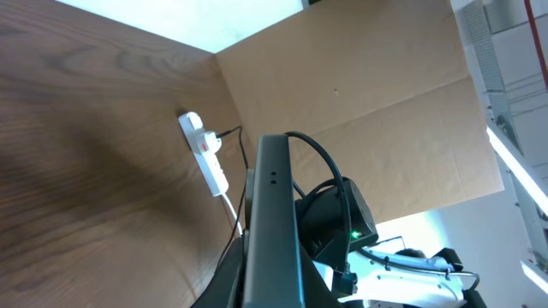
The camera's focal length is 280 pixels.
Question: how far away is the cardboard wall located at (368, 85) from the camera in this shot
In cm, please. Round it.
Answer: Around 94 cm.

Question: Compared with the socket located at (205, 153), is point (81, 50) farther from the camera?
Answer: No.

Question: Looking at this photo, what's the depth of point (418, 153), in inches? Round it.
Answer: About 38 in.

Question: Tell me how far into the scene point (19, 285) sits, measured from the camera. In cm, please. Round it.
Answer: Point (19, 285) sits about 26 cm away.

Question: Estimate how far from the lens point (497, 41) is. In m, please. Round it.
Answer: That's 2.82 m.

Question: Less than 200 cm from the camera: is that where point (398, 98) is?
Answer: Yes.

